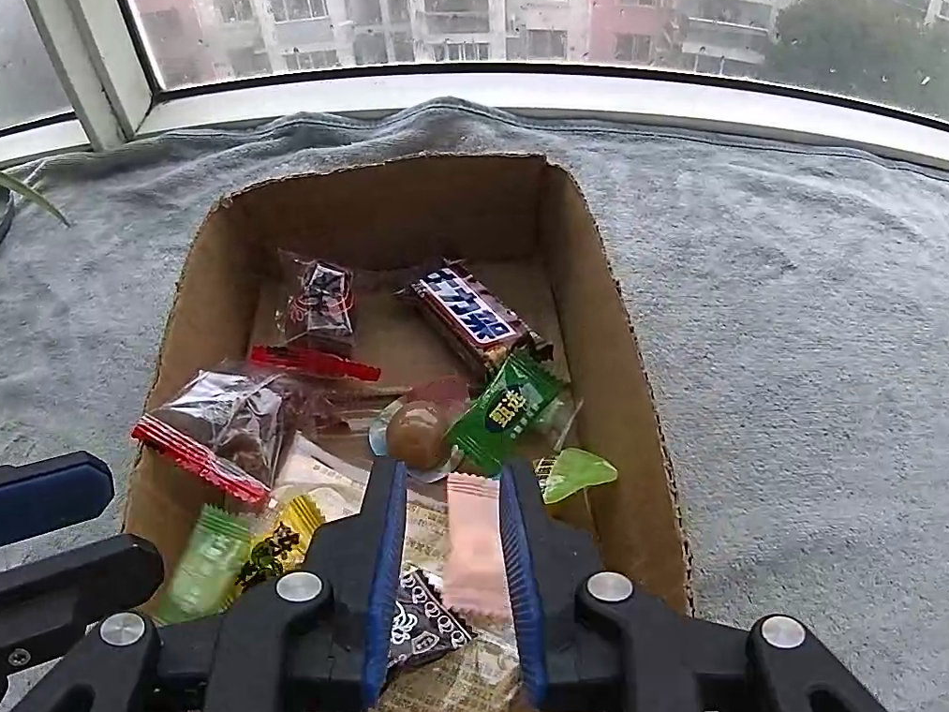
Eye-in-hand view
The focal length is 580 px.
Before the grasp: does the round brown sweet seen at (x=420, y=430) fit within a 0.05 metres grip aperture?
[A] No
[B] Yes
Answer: [B]
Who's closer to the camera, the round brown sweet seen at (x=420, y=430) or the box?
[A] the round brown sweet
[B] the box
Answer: [A]
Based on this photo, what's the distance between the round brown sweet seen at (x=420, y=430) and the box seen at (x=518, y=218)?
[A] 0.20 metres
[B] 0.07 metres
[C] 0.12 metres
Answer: [C]
